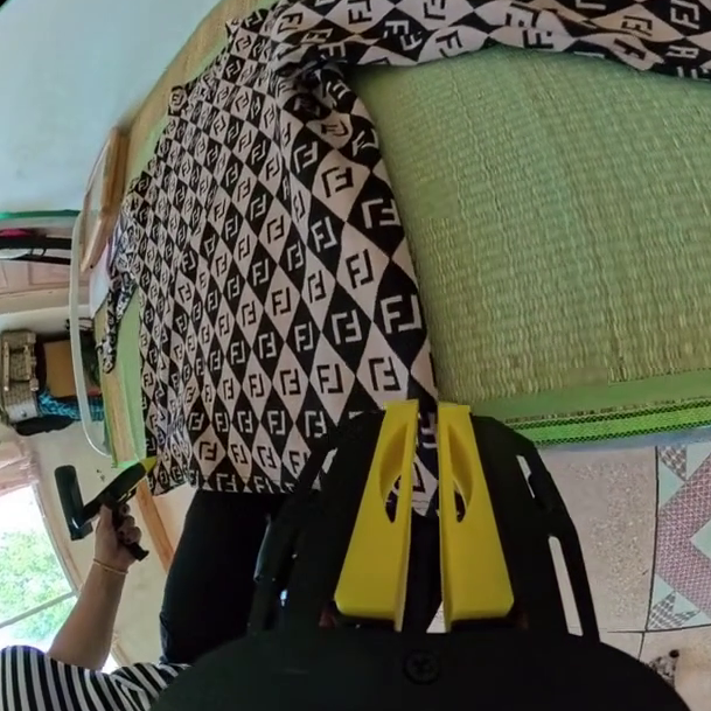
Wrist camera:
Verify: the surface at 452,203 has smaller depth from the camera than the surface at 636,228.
No

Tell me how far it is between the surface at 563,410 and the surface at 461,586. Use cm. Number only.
11

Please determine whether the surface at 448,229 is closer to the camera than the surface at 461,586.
No

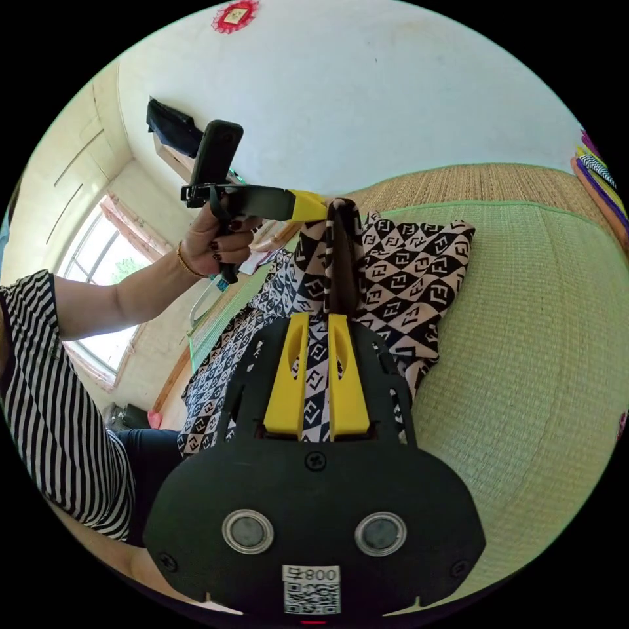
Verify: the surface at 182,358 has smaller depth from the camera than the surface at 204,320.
No

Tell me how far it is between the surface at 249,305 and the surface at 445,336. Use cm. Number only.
46

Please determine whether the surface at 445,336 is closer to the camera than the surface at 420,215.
Yes

